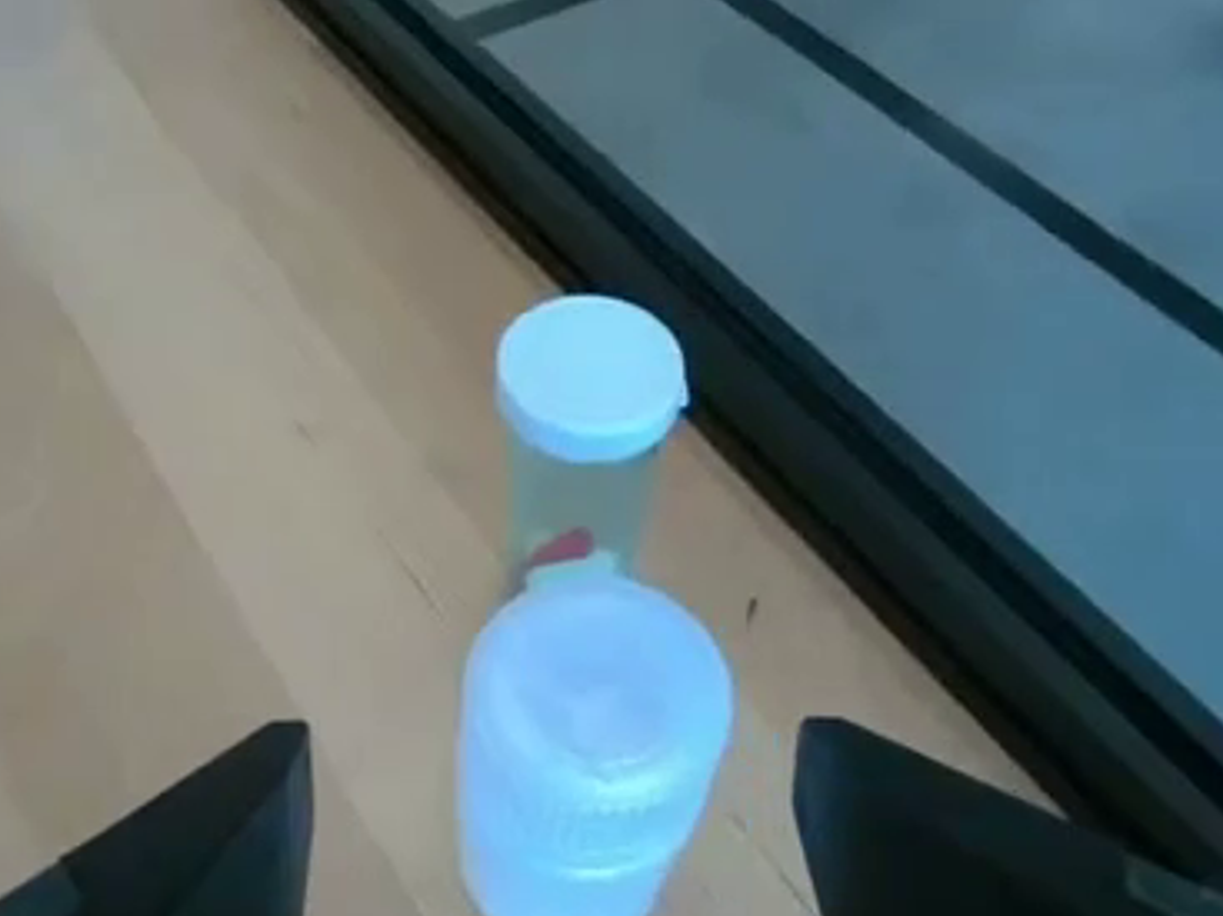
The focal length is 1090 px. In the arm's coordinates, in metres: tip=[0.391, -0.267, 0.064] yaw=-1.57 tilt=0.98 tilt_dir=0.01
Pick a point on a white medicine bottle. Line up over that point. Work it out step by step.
White medicine bottle: at (594, 804)
Going straight down, the gripper lands at: (569, 865)
Error right in the picture ≈ 0.002 m
Error up in the picture ≈ 0.003 m
Picture right, in the arm's axes = (cos(yaw), sin(yaw)) = (cos(-1.57), sin(-1.57)) = (0.001, -1.000)
Picture up, in the arm's axes = (-sin(yaw), cos(yaw)) = (1.000, 0.001)
Move = error right * picture right + error up * picture up = 0.002 * (0.001, -1.000) + 0.003 * (1.000, 0.001) = (0.003, -0.002) m
New position = tip + move = (0.391, -0.267) + (0.003, -0.002) = (0.394, -0.269) m
Distance to move = sqrt(0.003^2 + (-0.002)^2) = 0.004 m
Already lined up (within 0.02 m)? 0.004 < 0.02, so yes
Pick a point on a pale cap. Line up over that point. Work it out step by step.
Pale cap: at (588, 444)
Going straight down, the gripper lands at: (569, 865)
Error right in the picture ≈ 0.004 m
Error up in the picture ≈ 0.054 m
Picture right, in the arm's axes = (cos(yaw), sin(yaw)) = (cos(-1.57), sin(-1.57)) = (0.001, -1.000)
Picture up, in the arm's axes = (-sin(yaw), cos(yaw)) = (1.000, 0.001)
Move = error right * picture right + error up * picture up = 0.004 * (0.001, -1.000) + 0.054 * (1.000, 0.001) = (0.054, -0.004) m
New position = tip + move = (0.391, -0.267) + (0.054, -0.004) = (0.445, -0.271) m
Distance to move = sqrt(0.054^2 + (-0.004)^2) = 0.054 m
Already lined up (within 0.02 m)? 0.054 >= 0.02, so no
